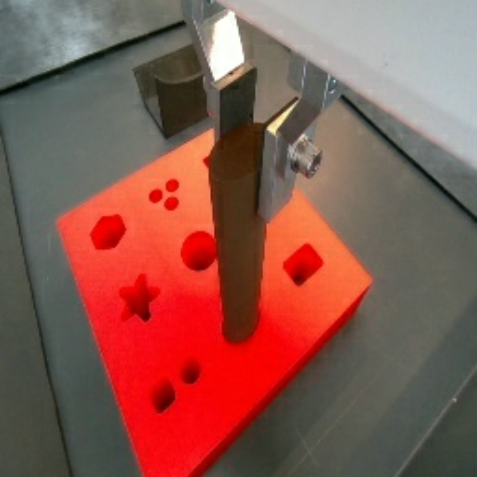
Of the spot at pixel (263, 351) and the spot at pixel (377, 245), the spot at pixel (263, 351) is higher.
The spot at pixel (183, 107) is 2.9 cm above the tabletop.
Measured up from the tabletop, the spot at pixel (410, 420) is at 0.0 cm.
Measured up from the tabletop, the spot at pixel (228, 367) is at 4.8 cm.
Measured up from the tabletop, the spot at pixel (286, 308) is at 4.9 cm.
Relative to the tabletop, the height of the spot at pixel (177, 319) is 4.9 cm.
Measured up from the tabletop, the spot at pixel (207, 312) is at 4.9 cm.
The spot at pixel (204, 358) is 4.9 cm above the tabletop.
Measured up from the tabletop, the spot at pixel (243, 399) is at 4.8 cm.
